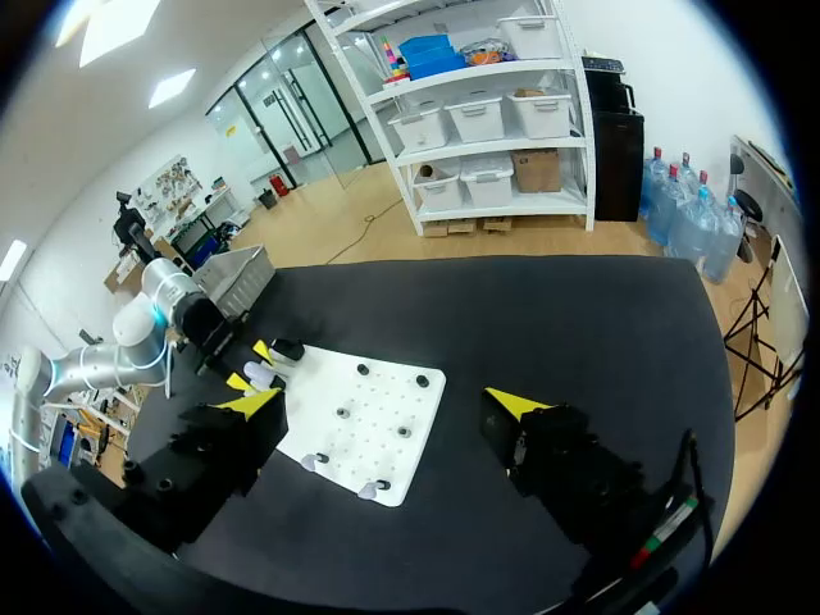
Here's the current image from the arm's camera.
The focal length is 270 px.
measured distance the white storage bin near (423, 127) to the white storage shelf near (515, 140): 0.49 m.
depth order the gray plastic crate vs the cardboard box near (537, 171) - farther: The cardboard box.
